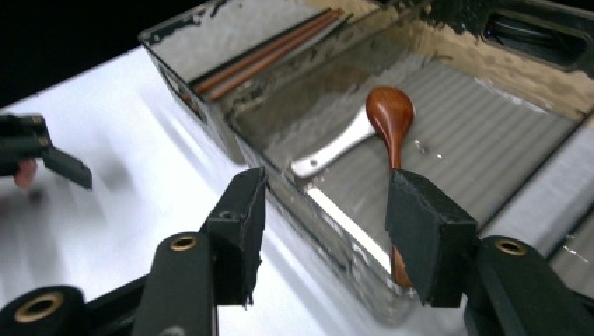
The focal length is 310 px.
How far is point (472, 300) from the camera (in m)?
0.068
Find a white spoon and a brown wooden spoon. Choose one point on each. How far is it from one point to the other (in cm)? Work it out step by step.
White spoon: pixel (336, 149), depth ≈ 27.0 cm
Brown wooden spoon: pixel (390, 111), depth ≈ 26.0 cm
Offset in the image plane ≈ 5.4 cm
Depth offset = 27.0 − 26.0 = 1.0 cm
Distance = √(offset in the image plane² + depth offset²) = √(5.4² + 1.0²) = 5.5 cm
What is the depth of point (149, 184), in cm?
28.3
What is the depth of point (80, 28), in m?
0.527
